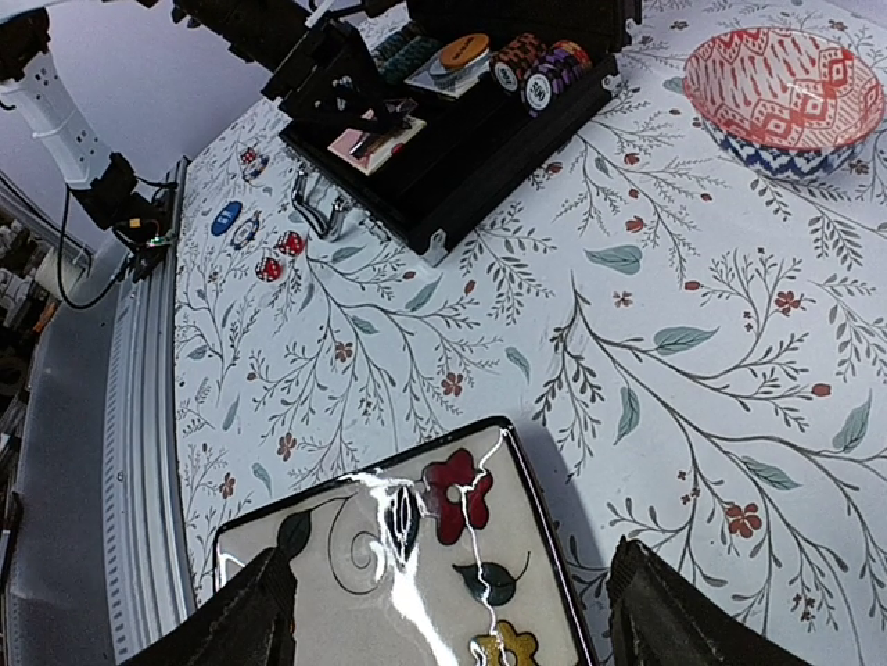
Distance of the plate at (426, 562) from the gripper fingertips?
0.126 metres.
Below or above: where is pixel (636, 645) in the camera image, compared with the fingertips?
Below.
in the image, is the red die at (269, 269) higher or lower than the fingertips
Higher.
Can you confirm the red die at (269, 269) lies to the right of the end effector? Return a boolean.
False
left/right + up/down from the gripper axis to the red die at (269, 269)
Left 0.157 metres, then down 0.033 metres.
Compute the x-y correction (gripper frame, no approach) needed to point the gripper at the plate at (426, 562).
Left 0.010 metres, then down 0.099 metres.
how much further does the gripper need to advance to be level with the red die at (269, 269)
0.321 metres.
